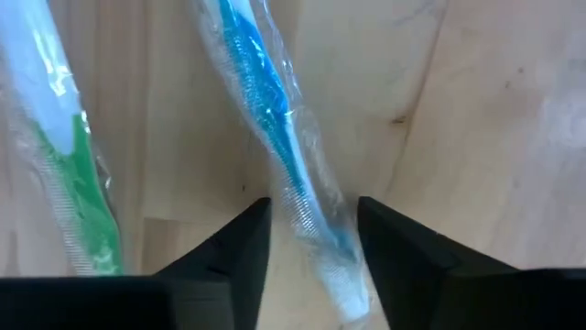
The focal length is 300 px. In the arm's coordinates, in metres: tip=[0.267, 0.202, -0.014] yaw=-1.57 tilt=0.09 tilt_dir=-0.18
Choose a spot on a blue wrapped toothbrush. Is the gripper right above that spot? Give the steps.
Blue wrapped toothbrush: pixel (274, 109)
Spot straight below the gripper: (319, 212)
Offset right in the image ≈ -0.016 m
Offset up in the image ≈ 0.038 m
Image right, in the arm's axes = (cos(yaw), sin(yaw)) = (cos(-1.57), sin(-1.57)) = (0.001, -1.000)
Image up, in the arm's axes = (-sin(yaw), cos(yaw)) = (1.000, 0.001)
Move = offset right × image right + offset up × image up = -0.016 × (0.001, -1.000) + 0.038 × (1.000, 0.001) = (0.038, 0.016) m
New position = tip + move = (0.267, 0.202) + (0.038, 0.016) = (0.305, 0.218) m
Distance to move = √(0.038² + 0.016²) = 0.041 m
Lined up (within 0.02 m)? 0.041 ≥ 0.02, so no
